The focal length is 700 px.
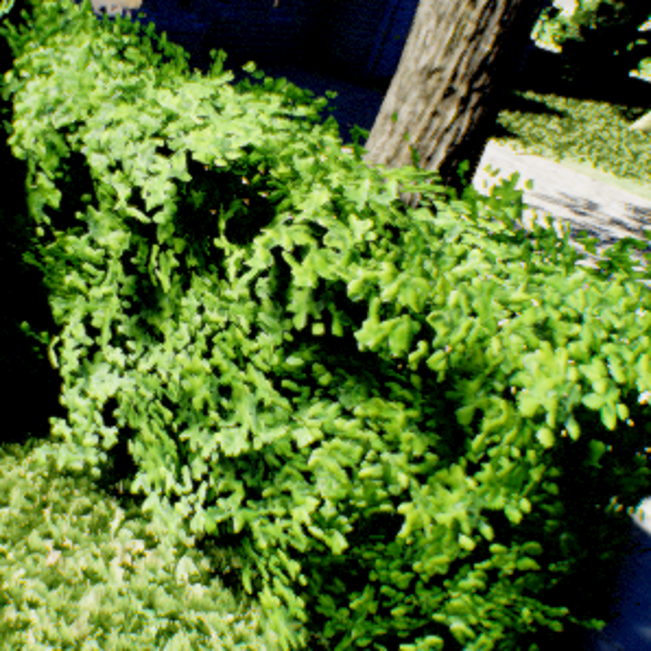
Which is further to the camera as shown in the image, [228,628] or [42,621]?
[228,628]

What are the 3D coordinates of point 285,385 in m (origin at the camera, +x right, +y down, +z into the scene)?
(-0.20, 0.25, 3.04)

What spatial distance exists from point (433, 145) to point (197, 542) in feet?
7.88

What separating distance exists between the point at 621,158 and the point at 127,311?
15.3 metres

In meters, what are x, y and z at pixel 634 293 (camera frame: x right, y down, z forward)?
(1.07, -0.13, 2.80)

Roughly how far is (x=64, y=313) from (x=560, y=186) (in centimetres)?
1178

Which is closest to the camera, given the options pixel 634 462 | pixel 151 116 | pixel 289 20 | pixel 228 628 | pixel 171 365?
pixel 634 462

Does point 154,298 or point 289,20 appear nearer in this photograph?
point 154,298

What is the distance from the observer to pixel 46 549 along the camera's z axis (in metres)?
3.41

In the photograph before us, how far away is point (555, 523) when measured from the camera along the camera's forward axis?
2787 mm

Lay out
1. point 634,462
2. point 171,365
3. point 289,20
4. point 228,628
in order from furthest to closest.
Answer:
point 289,20 > point 228,628 > point 171,365 > point 634,462

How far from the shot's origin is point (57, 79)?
3160 mm

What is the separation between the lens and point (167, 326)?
334 cm

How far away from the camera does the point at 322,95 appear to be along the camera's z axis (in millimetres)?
14944

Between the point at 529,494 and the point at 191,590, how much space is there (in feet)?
6.11

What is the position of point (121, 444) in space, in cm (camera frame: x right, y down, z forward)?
(-126, 71, 415)

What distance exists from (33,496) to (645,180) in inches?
624

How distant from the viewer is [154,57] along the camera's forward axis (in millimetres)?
4216

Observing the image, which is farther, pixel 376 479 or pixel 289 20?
pixel 289 20

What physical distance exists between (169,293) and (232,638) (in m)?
1.67

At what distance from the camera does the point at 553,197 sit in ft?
42.6

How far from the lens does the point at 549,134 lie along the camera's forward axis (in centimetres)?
1825

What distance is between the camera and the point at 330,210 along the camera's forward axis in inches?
112
